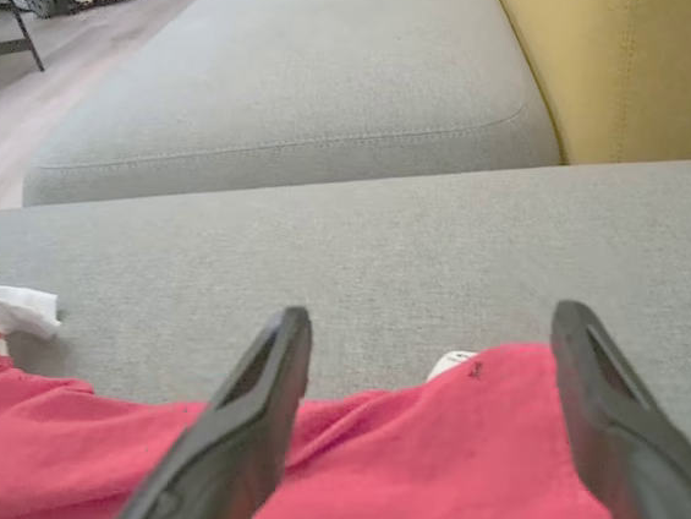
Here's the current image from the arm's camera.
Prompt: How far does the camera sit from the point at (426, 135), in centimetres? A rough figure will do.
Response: 57 centimetres

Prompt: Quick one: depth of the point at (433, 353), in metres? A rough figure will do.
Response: 0.26 metres

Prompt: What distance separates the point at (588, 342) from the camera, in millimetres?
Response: 94 millimetres

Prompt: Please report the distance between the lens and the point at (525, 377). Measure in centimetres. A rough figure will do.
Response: 21 centimetres

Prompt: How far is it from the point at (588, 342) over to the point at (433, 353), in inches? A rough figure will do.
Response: 6 inches

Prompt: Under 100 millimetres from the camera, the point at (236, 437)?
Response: yes

